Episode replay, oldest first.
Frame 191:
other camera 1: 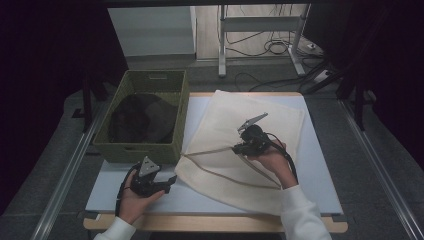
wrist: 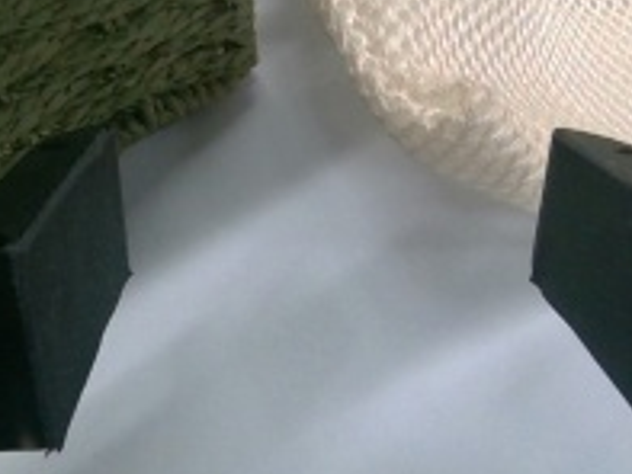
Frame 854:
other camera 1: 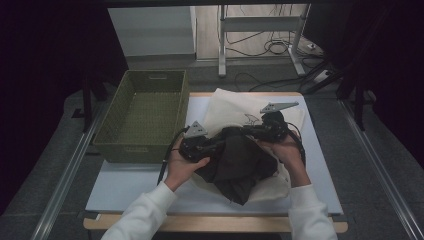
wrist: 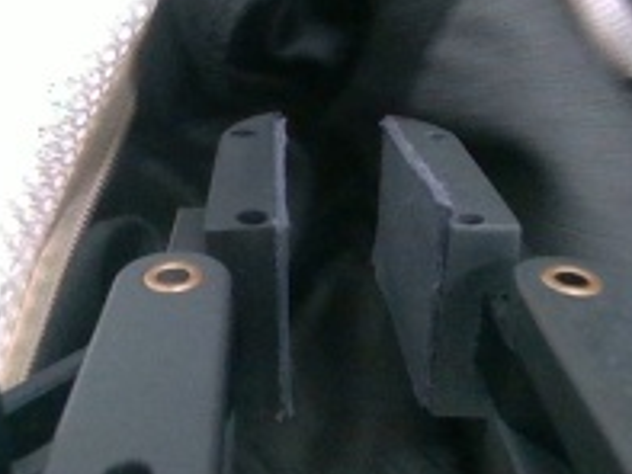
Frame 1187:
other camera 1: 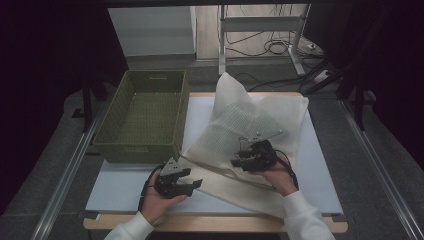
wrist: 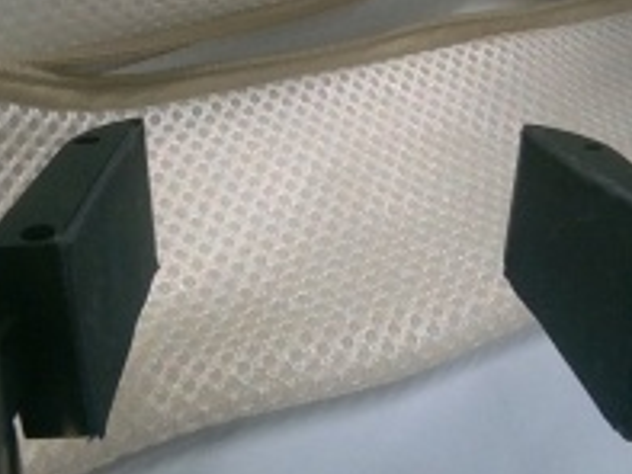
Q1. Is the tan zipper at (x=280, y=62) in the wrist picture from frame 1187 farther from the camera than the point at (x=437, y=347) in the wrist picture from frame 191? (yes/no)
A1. Yes.

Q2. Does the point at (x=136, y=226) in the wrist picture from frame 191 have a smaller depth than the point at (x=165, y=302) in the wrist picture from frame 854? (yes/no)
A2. No.

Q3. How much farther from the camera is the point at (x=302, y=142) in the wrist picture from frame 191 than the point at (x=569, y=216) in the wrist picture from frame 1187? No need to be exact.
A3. 67mm.

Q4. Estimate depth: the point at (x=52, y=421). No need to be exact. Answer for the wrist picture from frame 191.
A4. 79mm.

